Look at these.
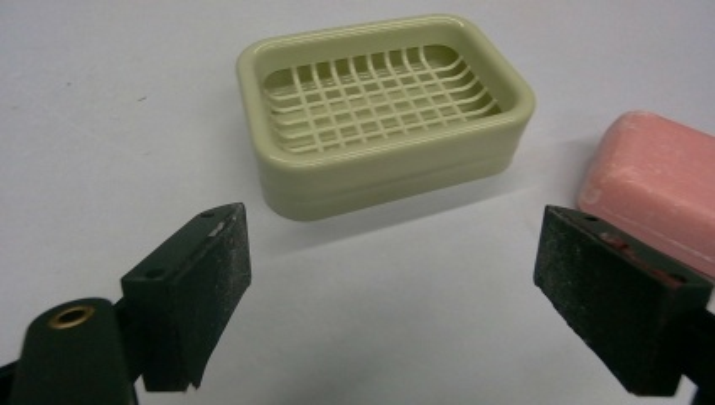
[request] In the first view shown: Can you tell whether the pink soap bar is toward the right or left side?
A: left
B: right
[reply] B
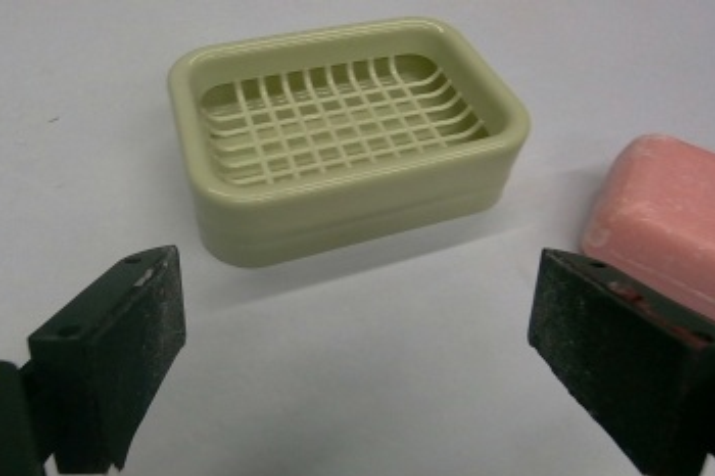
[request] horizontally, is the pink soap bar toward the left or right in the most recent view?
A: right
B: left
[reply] A
